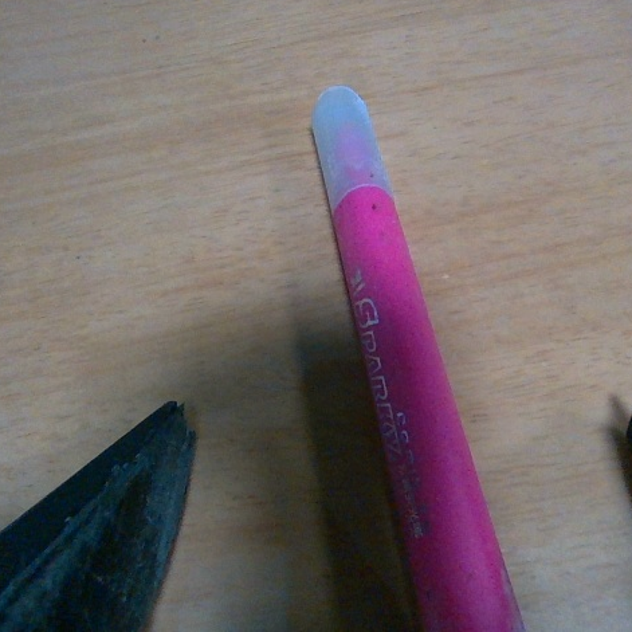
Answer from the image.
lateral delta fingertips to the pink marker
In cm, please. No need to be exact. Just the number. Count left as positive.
-1
